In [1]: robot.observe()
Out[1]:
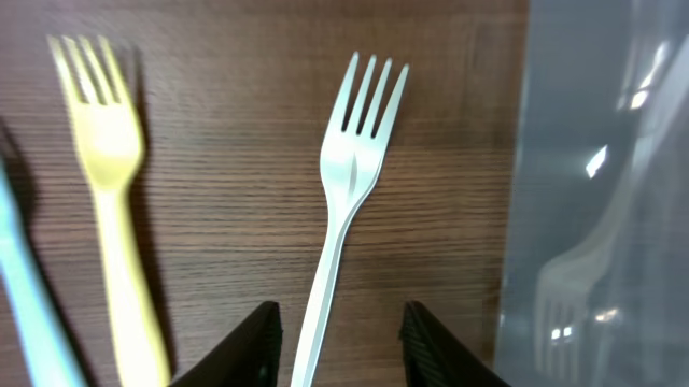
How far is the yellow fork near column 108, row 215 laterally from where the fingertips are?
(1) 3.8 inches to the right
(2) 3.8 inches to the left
2
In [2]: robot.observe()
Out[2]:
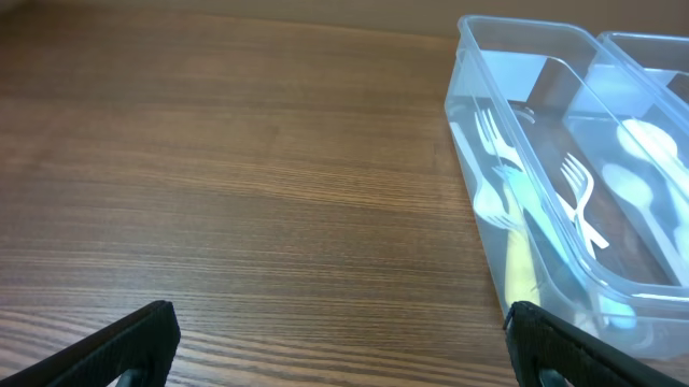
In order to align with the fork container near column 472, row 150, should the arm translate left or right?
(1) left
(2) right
2
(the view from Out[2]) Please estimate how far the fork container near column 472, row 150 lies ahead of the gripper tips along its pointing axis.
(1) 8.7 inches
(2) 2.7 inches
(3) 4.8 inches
1
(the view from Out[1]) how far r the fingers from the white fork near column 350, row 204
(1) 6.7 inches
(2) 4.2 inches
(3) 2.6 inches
3
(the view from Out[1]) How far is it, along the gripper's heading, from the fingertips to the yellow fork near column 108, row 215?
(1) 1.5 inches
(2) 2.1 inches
2
